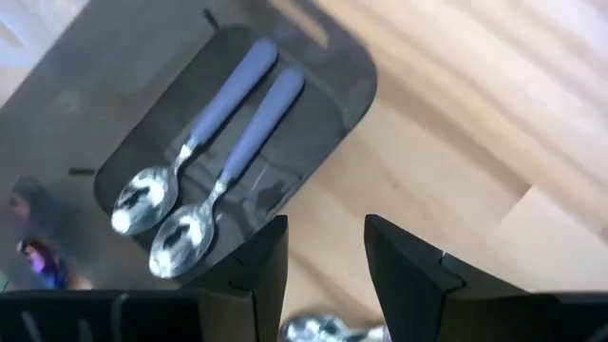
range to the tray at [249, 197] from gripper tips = 12.1 centimetres
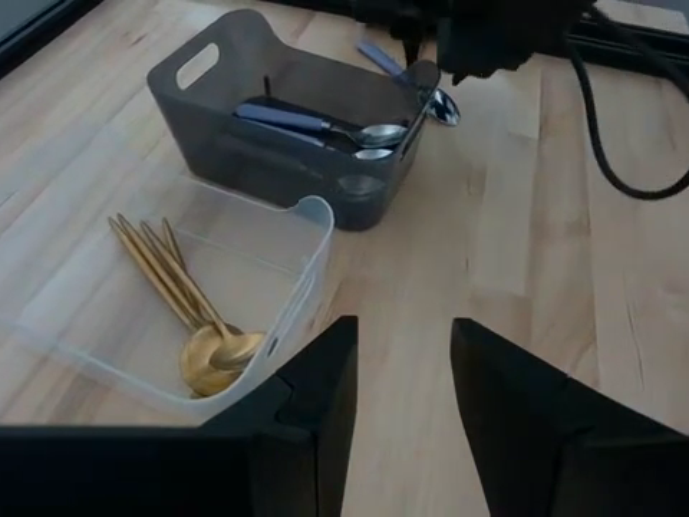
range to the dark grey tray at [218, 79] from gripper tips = 38.0 centimetres
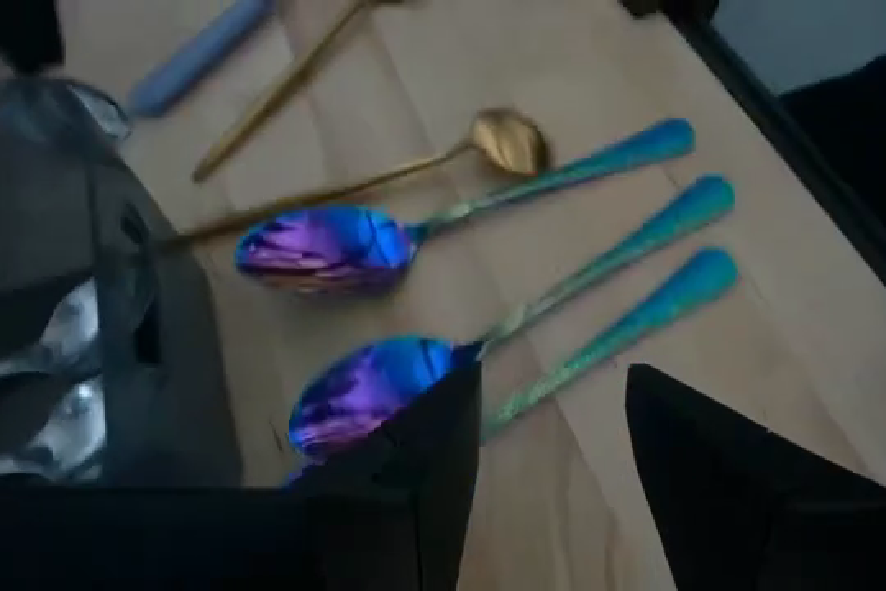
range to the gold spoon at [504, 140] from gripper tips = 15.1 centimetres
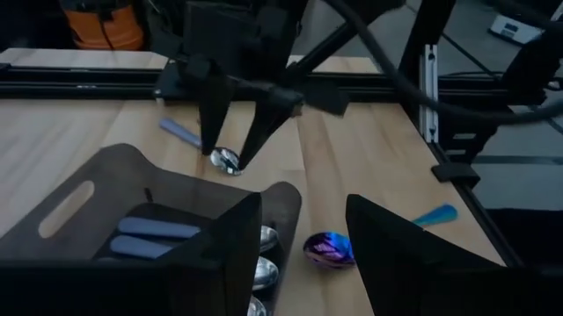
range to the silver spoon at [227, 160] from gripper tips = 27.6 centimetres
